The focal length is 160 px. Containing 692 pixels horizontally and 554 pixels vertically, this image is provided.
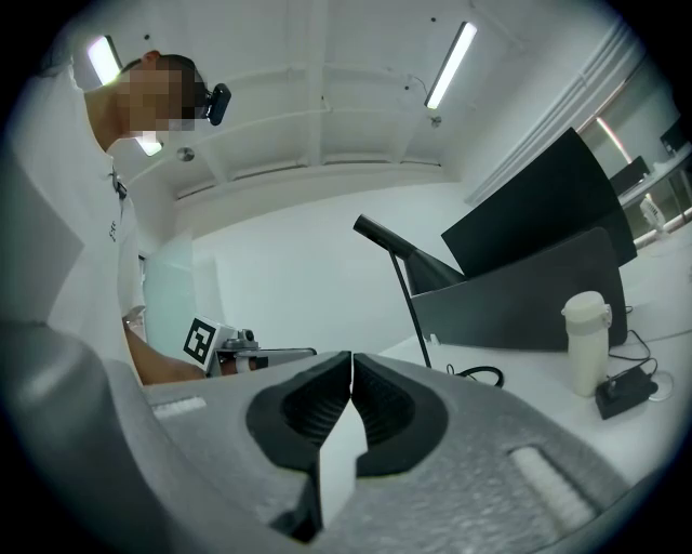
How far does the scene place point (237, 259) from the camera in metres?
1.631

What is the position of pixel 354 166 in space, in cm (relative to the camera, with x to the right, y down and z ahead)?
(9.6, -178.2, 241.7)

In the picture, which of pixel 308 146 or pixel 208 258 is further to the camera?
pixel 308 146

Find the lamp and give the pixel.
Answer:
(404,277)

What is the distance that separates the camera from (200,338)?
0.565ft

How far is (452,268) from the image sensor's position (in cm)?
33.7

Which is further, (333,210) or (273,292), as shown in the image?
(333,210)

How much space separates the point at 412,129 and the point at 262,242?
2.774 meters

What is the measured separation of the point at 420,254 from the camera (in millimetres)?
356

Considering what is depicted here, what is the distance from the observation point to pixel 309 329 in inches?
60.74

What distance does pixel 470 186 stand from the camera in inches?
96.04

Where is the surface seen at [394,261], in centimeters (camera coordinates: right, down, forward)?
(10.7, -2.9, 37.4)

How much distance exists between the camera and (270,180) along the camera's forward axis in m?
2.190

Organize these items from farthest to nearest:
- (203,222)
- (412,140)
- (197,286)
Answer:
(412,140) > (203,222) > (197,286)

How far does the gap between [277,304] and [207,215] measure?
1832 mm

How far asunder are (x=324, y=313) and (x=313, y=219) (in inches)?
43.64

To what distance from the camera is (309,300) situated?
5.312ft

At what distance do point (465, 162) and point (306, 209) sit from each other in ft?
9.933
